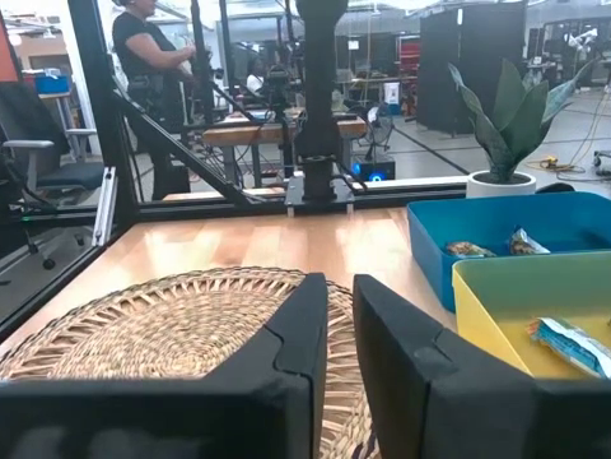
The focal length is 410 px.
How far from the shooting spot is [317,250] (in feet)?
1.995

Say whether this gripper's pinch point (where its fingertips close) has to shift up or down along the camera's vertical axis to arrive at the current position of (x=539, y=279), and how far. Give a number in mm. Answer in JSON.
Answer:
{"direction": "down", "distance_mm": 31}

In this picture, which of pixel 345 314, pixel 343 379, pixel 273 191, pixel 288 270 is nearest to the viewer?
pixel 343 379

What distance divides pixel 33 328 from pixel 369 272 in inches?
15.91

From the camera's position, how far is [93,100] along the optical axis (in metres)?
0.712

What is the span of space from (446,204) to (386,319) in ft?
1.691

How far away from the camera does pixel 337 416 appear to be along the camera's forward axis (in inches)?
12.00

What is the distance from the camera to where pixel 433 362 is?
0.061m

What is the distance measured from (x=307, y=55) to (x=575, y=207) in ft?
1.422

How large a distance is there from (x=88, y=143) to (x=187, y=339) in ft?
11.567

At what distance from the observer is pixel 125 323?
17.61 inches

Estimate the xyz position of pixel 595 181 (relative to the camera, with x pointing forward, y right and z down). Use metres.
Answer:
(3.584, 2.582, -0.425)

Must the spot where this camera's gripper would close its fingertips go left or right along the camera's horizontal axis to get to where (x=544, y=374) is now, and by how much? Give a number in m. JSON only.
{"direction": "right", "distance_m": 0.187}

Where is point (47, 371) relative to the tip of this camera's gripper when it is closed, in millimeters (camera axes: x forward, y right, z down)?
(267, -251, 114)

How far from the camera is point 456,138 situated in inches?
201.37

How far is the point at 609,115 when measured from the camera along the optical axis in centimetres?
460.0

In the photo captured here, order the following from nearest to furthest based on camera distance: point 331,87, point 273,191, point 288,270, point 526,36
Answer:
point 288,270 < point 331,87 < point 273,191 < point 526,36

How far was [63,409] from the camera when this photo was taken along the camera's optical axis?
3.2cm

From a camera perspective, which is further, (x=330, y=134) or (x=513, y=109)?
(x=330, y=134)

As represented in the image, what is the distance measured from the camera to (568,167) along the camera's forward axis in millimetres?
3851

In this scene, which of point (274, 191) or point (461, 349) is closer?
point (461, 349)

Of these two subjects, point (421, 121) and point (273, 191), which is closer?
point (273, 191)

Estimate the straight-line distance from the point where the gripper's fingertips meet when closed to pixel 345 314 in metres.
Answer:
0.328

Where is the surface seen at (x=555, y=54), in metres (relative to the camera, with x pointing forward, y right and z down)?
(4.248, 2.647, -1.852)

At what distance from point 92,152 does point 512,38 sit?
439.7 centimetres

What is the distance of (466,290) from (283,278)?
0.783 feet

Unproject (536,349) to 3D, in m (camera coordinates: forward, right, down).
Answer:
(0.363, 0.208, 0.108)
